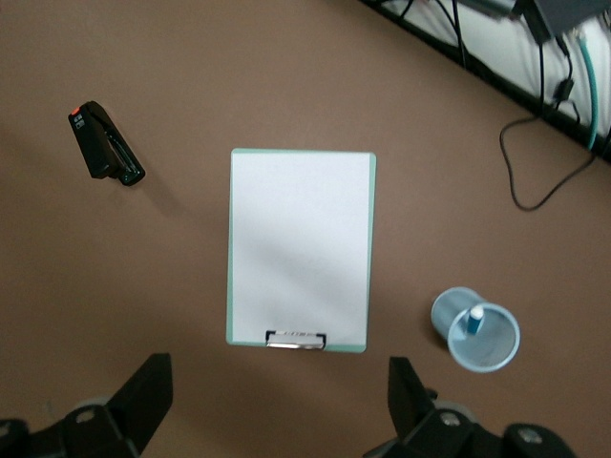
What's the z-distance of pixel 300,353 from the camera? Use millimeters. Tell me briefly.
The distance from the camera to pixel 300,353 is 585 millimeters.

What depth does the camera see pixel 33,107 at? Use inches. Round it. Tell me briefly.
Looking through the camera, pixel 33,107 is about 23 inches away.

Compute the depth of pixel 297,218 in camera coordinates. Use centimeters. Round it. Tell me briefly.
Relative to the camera, pixel 297,218 sits at a depth of 57 centimeters.

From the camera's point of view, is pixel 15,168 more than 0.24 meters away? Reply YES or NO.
YES

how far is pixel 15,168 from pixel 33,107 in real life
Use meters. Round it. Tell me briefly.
The real-world distance between pixel 33,107 and pixel 15,168 is approximately 0.10 meters.

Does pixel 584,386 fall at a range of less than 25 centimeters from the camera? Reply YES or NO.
NO

